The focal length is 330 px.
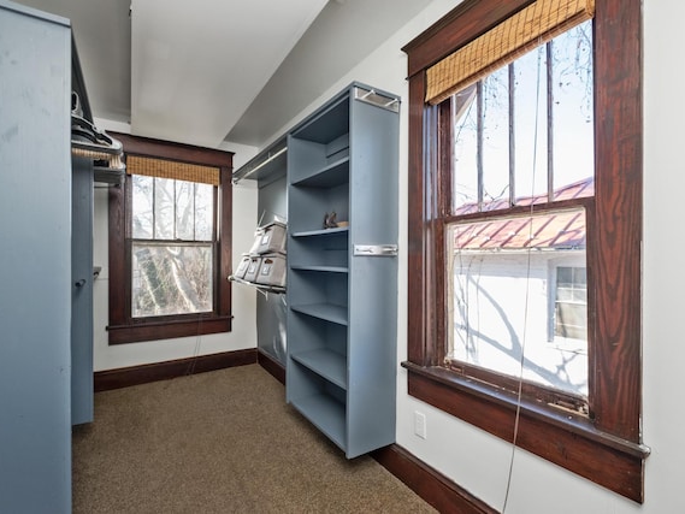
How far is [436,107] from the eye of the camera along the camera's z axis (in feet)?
5.71

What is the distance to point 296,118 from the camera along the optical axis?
3153 millimetres

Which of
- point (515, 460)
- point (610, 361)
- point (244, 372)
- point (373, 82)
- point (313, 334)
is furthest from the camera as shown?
point (244, 372)

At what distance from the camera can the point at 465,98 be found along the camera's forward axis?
167cm

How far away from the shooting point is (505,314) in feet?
4.85

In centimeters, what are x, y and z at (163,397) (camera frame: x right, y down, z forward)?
(-154, 121, 289)

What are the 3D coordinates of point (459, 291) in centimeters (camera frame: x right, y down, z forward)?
(60, 18, 168)

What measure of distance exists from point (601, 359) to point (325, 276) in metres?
1.82

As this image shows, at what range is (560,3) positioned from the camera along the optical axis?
116 centimetres

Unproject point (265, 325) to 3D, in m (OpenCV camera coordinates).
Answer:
(-0.84, 0.76, 3.67)

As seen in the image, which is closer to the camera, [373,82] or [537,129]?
[537,129]

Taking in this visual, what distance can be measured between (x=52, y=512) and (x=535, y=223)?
2034 mm

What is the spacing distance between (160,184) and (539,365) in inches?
140

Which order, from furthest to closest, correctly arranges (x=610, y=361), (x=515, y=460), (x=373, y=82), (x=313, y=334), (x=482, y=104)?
(x=313, y=334) → (x=373, y=82) → (x=482, y=104) → (x=515, y=460) → (x=610, y=361)

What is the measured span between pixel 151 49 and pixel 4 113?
1007 mm

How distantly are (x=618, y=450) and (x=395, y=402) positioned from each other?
106 cm

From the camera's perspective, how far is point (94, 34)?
198 cm

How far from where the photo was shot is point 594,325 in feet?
3.68

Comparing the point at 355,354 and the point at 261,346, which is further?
the point at 261,346

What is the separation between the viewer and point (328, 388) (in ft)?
8.21

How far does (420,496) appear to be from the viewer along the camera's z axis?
1.67 m

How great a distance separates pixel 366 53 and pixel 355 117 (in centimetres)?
73

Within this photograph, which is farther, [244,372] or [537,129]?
[244,372]
